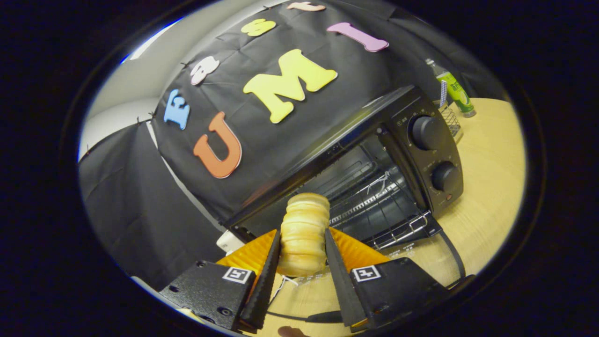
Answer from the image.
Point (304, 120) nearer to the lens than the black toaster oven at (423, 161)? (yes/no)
No.
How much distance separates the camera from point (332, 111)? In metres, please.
Roughly 0.491 m.
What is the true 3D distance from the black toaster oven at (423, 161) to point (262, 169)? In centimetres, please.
Roughly 56.9 cm.
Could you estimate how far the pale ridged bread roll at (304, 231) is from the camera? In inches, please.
Roughly 5.1 in.
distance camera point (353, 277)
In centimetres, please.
Roughly 5.9 cm.
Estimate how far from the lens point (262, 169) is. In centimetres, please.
Roughly 60.8 cm.
